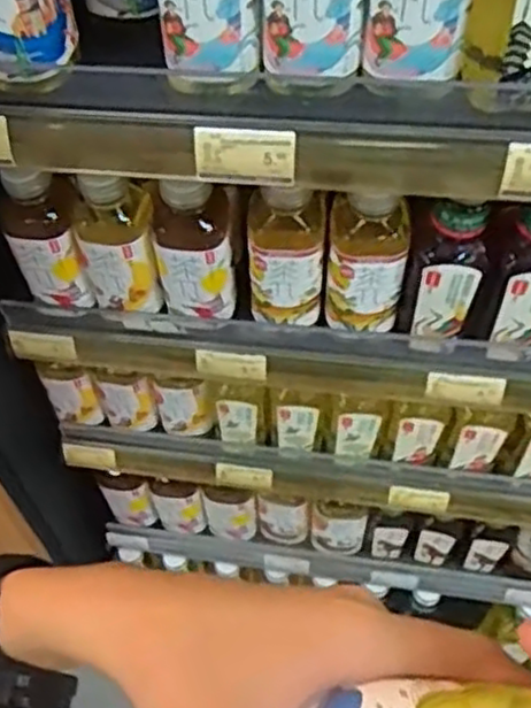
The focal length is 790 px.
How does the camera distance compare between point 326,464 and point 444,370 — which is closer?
point 444,370

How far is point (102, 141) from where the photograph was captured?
52.3 centimetres

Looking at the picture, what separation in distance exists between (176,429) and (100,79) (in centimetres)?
51.0

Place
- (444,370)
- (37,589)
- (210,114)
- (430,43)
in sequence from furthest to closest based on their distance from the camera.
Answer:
(444,370) → (210,114) → (430,43) → (37,589)

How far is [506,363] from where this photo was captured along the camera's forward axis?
0.703 metres

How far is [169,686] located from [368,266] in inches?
15.93

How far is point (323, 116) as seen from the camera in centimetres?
50.0

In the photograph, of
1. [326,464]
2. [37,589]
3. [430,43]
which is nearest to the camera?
[37,589]

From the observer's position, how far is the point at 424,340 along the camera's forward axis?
0.699 meters

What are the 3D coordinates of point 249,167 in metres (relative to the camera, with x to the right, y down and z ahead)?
(-0.011, -0.126, 0.521)

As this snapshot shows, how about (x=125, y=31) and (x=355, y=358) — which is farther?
(x=355, y=358)

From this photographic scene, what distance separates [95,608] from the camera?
32.2cm

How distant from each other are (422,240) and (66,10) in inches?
12.41

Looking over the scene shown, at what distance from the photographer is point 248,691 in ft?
0.919

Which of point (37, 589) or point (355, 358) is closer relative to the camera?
point (37, 589)

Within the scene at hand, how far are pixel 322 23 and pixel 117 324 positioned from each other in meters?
0.366

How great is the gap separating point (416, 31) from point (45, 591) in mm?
361

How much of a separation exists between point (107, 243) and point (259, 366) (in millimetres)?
193

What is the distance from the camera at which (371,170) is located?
1.694ft

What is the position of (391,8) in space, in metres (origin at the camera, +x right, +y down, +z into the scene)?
(0.072, -0.201, 0.448)

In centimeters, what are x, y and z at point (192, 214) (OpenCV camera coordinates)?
(-5.9, -11.3, 62.2)

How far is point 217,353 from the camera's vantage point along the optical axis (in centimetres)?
74.1

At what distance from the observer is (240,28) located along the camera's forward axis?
1.535ft
